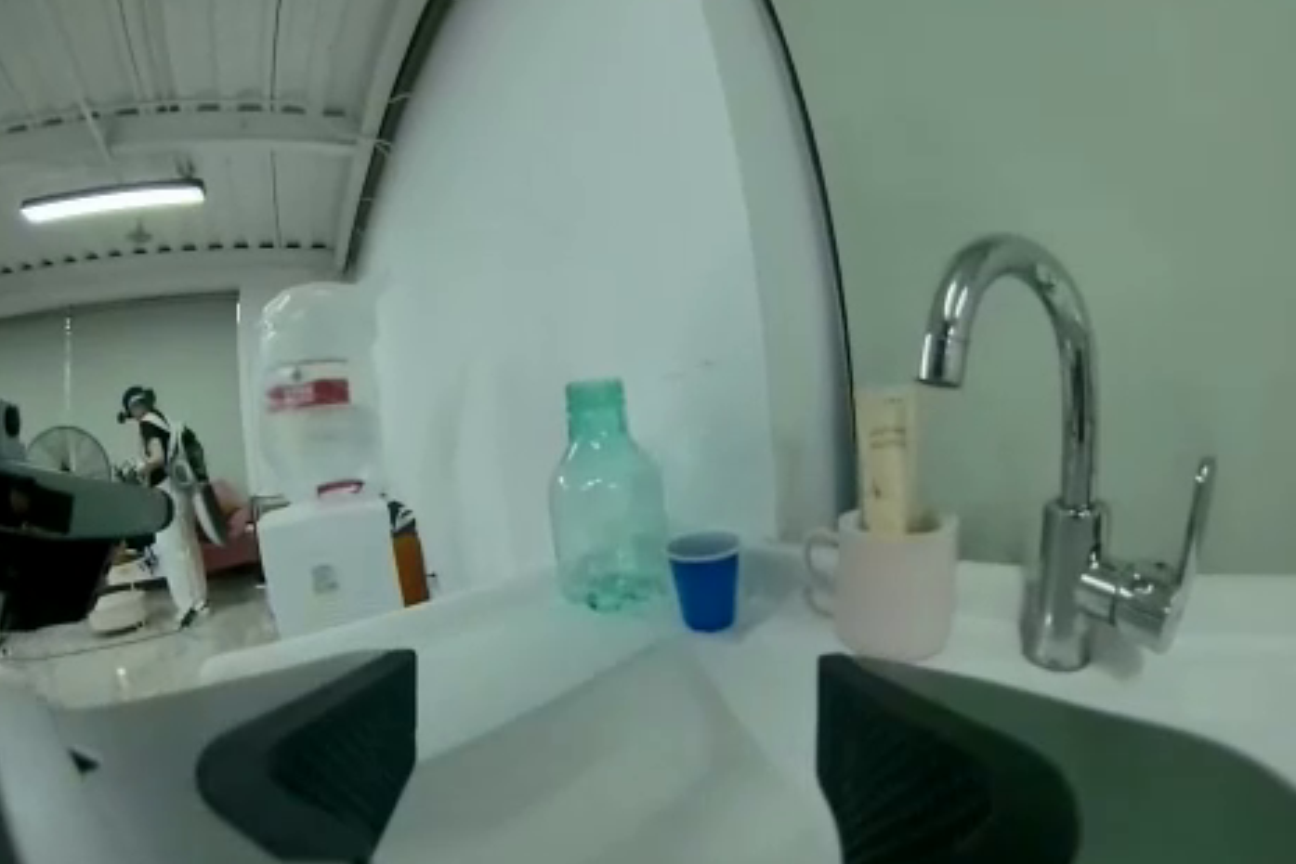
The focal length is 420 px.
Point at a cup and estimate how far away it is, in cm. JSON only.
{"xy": [887, 595], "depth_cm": 24.9}
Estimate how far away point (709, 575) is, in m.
0.351
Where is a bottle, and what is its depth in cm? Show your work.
Position in the image: (608, 522)
Endpoints: (549, 500), (660, 489)
Size in the image = √((660 − 549)² + (500 − 489)²) = 112 px
Physical size ≈ 12.0 cm
Distance = focal length × physical size / size in the image = 420 × 12.0 / 112 = 45.0 cm
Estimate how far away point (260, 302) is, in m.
3.031
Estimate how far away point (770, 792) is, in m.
0.170
